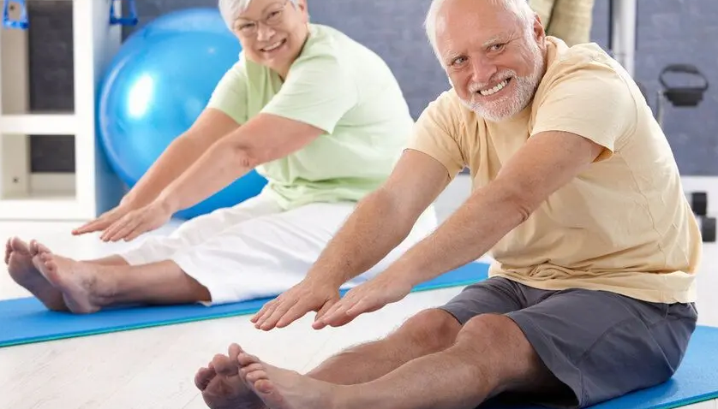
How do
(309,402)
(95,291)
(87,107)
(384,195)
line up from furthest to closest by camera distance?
(87,107), (95,291), (384,195), (309,402)

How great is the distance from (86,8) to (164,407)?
324 cm

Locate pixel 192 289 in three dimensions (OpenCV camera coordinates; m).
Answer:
(-0.46, 0.24, 3.31)

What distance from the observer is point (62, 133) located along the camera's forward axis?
5.26 metres

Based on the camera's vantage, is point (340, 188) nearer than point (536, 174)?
No

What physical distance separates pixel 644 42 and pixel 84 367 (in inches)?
138

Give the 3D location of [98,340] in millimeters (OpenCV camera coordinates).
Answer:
(-633, 333, 2912)

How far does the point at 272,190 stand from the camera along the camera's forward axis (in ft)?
12.1

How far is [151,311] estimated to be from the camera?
322 cm

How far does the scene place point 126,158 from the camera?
5.00m

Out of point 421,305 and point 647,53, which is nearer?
point 421,305

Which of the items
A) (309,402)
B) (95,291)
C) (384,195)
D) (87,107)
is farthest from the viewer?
(87,107)

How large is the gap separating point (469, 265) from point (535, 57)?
1848 millimetres

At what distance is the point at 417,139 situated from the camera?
7.67 feet

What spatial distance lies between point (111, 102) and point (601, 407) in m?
3.29

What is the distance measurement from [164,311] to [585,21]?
2137mm

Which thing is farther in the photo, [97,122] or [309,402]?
[97,122]

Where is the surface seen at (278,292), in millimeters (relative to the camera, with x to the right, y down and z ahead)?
(-232, 254, 3463)

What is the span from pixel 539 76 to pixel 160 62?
2925 millimetres

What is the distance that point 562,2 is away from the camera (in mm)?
4600

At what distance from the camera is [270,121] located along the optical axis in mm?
3230

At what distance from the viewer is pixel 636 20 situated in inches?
186

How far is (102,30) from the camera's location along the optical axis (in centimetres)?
540
